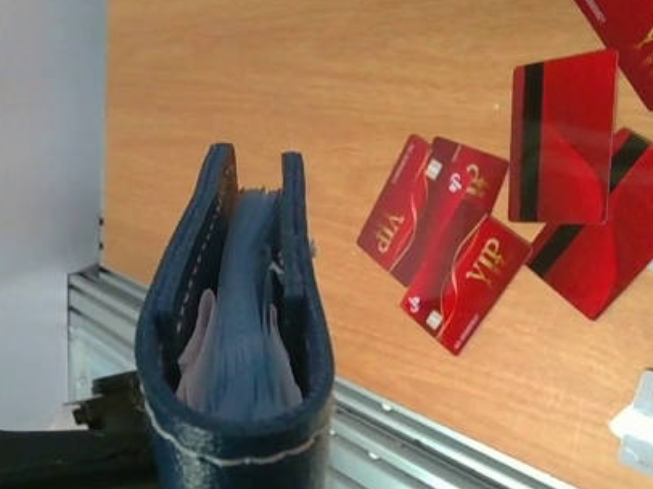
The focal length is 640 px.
Give the true size of the red credit card at pixel [563, 98] along its longest axis. [metres] Round it. Number only.
0.08
Taking depth into account, what's the distance between the red credit card at pixel [563, 98] and the red VIP card at pixel [489, 258] in metres? Round it. Number only.
0.09
Can you estimate how wide the red credit card at pixel [563, 98] actually is in metres? Round it. Number only.
0.05
